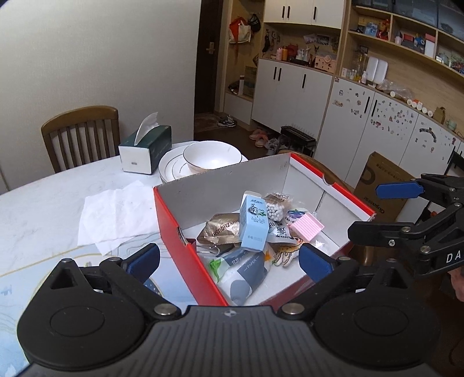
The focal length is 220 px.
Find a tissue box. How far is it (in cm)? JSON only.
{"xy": [142, 157], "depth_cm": 46.6}
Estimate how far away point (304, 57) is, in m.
1.96
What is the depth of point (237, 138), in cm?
252.2
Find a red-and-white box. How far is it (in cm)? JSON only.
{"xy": [187, 202], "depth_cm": 34.1}
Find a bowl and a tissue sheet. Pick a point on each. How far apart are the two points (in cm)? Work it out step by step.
Bowl: pixel (208, 155), depth ≈ 45.2 cm
Tissue sheet: pixel (113, 216), depth ≈ 37.3 cm
Offset in the image plane ≈ 21.8 cm
Depth offset = 45.2 − 37.3 = 7.9 cm
Straight-line distance = √(offset in the image plane² + depth offset²) = √(21.8² + 7.9²) = 23.2 cm
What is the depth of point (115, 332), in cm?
4.3
